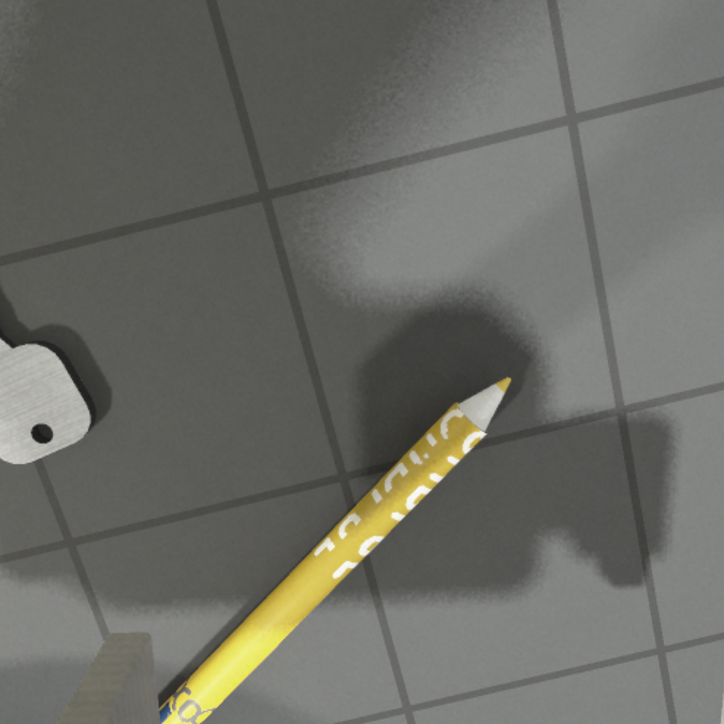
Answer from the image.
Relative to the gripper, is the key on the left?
Yes.
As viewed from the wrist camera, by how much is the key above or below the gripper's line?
4.0 centimetres up.
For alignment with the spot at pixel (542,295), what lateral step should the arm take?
2.1 centimetres right.
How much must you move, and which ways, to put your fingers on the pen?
1.9 centimetres left; 0.7 centimetres up; 2.4 centimetres forward.
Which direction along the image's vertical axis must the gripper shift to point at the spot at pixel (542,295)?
Up.
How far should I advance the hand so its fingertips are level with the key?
Approximately 2.8 centimetres.
